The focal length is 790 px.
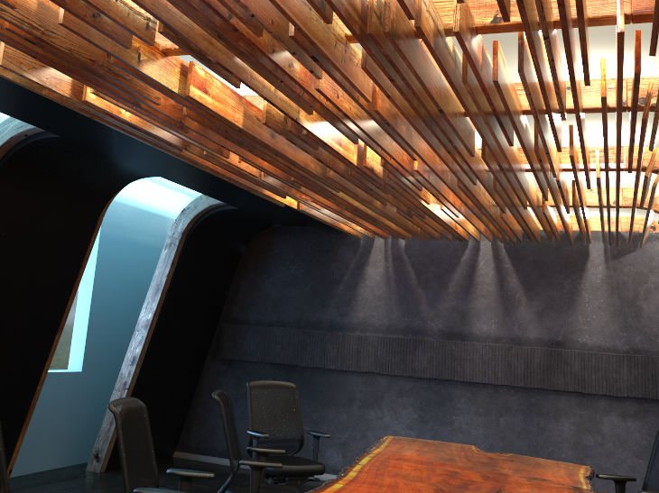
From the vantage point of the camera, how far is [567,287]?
9387 millimetres

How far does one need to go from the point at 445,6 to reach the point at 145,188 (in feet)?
25.1

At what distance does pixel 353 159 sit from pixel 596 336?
472 cm

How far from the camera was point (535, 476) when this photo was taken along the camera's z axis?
6.04m

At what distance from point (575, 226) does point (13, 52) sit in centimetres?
711

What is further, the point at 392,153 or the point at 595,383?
the point at 595,383

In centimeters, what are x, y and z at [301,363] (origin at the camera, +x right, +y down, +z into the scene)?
(-37, 146, 1027)

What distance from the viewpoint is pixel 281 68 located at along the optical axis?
3759 mm

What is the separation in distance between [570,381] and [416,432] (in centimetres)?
186

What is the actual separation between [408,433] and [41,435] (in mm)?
4172

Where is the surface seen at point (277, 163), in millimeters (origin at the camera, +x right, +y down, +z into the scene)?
(-399, -637, 6052)

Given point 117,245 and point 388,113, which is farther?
point 117,245

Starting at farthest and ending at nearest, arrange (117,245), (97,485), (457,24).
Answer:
(117,245)
(97,485)
(457,24)

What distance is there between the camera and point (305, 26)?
325 cm

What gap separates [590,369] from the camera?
9192 millimetres

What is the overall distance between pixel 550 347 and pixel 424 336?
1431 mm

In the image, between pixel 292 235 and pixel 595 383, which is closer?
pixel 595 383

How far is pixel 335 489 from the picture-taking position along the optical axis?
189 inches

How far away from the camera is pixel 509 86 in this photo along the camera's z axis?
13.8ft

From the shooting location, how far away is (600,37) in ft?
15.7

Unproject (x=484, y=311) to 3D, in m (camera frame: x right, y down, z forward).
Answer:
(1.81, 0.74, 9.65)

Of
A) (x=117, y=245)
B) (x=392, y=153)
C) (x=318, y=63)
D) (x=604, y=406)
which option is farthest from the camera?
(x=117, y=245)

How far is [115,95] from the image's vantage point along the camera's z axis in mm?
4345
